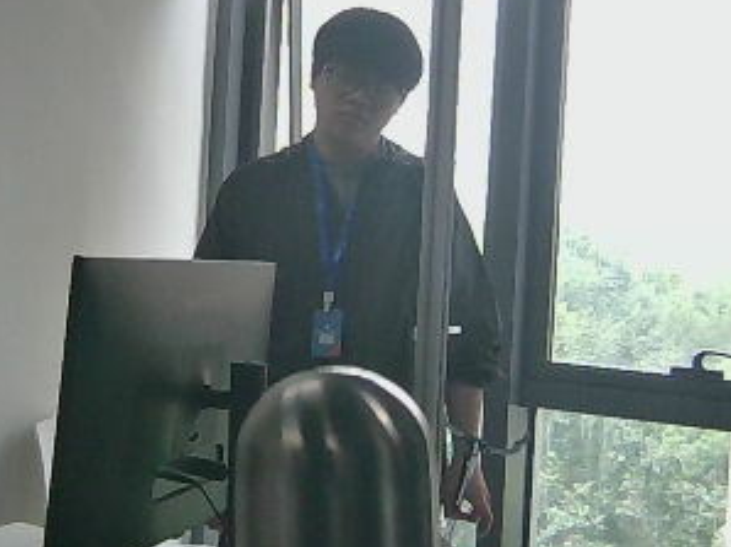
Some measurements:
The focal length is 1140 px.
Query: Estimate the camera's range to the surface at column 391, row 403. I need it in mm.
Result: About 130 millimeters
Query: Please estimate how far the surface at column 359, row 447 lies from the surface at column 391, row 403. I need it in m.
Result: About 0.008 meters
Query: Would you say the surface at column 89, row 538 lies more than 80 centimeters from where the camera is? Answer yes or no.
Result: Yes
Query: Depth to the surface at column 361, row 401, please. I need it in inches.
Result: About 5.0 inches
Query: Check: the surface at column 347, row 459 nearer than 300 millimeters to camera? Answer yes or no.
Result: Yes
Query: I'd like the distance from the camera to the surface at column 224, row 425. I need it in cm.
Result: About 139.2 centimeters
